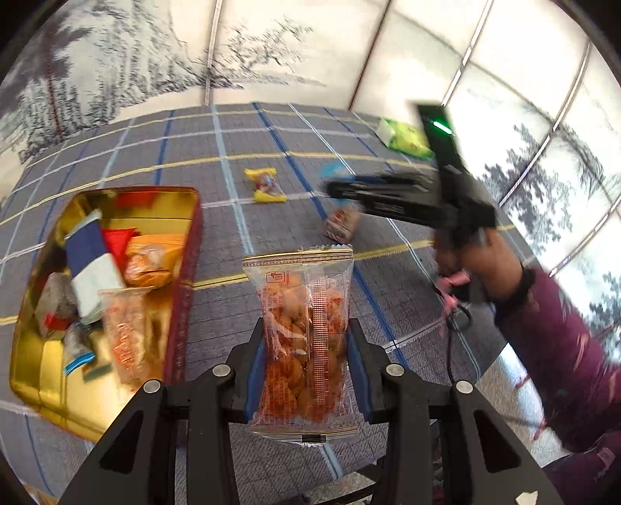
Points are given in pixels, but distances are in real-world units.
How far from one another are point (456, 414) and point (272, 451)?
0.151 metres

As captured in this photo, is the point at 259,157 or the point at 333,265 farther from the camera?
the point at 259,157

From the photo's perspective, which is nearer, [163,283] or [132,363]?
[132,363]

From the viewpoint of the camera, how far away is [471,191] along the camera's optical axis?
152mm

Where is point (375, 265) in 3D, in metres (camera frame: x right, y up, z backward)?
(0.077, -0.001, -0.272)

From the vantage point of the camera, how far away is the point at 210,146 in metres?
0.346

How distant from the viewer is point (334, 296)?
109 mm

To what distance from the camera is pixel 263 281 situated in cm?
10.9

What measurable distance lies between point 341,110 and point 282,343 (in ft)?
2.351

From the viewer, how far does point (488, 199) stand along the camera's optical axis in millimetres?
154

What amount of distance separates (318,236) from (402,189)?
0.114m

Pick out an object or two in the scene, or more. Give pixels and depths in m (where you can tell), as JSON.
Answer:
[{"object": "grey checked tablecloth", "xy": [272, 128], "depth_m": 0.423}, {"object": "small orange packet", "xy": [342, 225], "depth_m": 0.264}, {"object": "yellow-ended candy", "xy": [266, 185], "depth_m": 0.284}, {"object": "clear orange-printed snack packet", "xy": [305, 342]}, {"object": "purple sleeve", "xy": [563, 350]}]

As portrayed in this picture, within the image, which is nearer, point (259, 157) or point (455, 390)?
point (455, 390)

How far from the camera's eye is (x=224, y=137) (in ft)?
1.215

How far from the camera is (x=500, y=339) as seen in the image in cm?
25.5

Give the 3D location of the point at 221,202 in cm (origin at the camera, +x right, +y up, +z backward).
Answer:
(-10.8, 7.5, -27.4)

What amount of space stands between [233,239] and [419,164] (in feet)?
1.579

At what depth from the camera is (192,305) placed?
195mm
